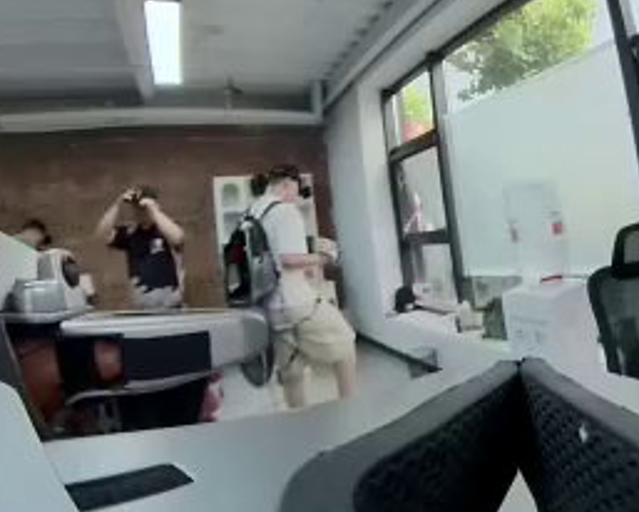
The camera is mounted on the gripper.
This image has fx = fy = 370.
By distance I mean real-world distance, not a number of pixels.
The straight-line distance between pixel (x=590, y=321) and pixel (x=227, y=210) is 3.51m.
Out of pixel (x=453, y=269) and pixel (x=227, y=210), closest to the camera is pixel (x=453, y=269).
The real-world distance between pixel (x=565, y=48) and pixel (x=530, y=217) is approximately 1.09m.
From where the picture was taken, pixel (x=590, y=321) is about 1.34m away.
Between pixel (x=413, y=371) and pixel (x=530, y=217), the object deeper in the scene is pixel (x=413, y=371).
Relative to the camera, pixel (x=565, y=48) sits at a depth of 1.52m.
